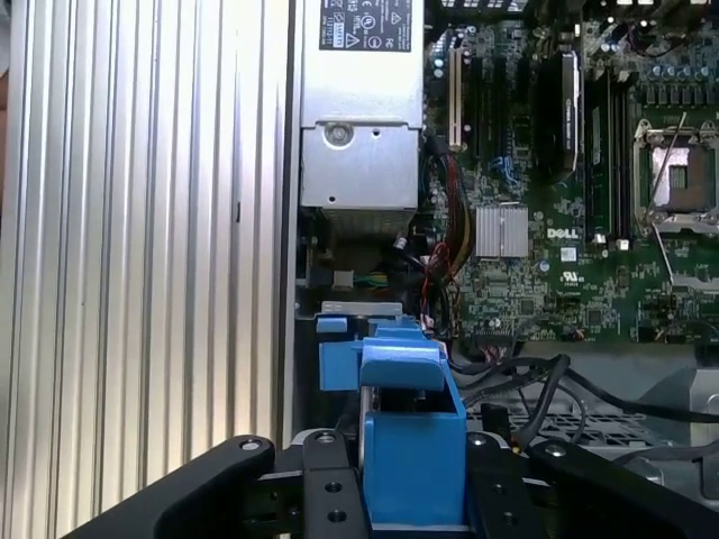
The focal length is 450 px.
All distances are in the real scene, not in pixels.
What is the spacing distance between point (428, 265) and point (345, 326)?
0.093m

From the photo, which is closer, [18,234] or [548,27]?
[548,27]

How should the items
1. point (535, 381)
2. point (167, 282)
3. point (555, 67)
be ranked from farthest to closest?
1. point (167, 282)
2. point (535, 381)
3. point (555, 67)

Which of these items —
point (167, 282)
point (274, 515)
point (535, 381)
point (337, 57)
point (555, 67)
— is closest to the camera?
point (274, 515)

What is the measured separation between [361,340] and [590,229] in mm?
240

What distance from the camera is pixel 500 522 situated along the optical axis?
0.267 feet

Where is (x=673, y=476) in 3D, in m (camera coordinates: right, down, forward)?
(0.206, 0.132, 0.288)

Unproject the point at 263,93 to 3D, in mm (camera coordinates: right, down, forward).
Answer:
(-88, -169, 412)

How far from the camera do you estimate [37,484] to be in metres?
0.386

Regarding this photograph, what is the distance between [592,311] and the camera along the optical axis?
375 mm

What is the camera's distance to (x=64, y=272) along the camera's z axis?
0.399 m

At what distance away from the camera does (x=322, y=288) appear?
27.6 centimetres

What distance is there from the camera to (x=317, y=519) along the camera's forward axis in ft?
0.264

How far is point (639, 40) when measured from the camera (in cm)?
38.1

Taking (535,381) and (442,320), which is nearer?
(442,320)

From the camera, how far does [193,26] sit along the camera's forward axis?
418 mm

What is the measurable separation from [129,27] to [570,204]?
0.436 m

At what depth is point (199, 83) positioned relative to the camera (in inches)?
16.25

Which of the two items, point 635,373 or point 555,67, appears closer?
point 555,67

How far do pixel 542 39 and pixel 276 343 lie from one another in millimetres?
351

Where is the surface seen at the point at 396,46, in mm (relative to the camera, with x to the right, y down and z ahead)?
(20, -124, 239)

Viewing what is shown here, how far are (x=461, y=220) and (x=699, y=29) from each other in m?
0.293

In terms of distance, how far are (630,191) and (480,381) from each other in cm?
20.6
